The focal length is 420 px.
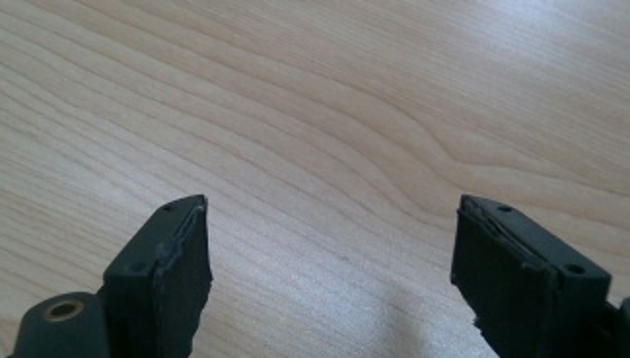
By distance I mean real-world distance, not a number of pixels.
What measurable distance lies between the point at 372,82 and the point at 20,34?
6.04 inches

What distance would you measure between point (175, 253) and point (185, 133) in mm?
92

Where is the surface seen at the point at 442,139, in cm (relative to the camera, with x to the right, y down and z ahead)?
(4.8, -1.5, 16.2)

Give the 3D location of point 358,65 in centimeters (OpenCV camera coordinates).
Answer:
(1.8, -4.7, 17.8)

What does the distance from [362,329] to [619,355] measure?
2.87 inches

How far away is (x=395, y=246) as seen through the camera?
140 millimetres

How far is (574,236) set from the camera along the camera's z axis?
145mm

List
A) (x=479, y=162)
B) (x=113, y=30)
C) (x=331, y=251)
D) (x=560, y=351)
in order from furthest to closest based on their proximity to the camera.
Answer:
1. (x=113, y=30)
2. (x=479, y=162)
3. (x=331, y=251)
4. (x=560, y=351)

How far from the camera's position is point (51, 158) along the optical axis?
0.150 meters

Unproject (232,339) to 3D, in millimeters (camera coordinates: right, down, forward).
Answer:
(-25, 48, 122)

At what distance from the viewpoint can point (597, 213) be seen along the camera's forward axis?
0.490ft

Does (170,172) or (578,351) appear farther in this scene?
(170,172)

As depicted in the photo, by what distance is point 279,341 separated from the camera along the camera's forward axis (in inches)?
4.84

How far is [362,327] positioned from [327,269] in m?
0.021

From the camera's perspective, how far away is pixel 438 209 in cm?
14.7

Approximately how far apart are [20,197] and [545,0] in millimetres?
234

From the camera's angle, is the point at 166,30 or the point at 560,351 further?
the point at 166,30

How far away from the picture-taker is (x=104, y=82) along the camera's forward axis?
0.168 meters

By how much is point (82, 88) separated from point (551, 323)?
0.174 metres

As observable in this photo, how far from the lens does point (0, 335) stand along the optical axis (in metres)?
0.119

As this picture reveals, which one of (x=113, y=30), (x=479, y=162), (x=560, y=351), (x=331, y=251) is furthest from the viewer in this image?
(x=113, y=30)

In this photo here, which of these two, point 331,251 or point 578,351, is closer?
point 578,351

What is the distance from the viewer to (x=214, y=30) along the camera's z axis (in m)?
0.185
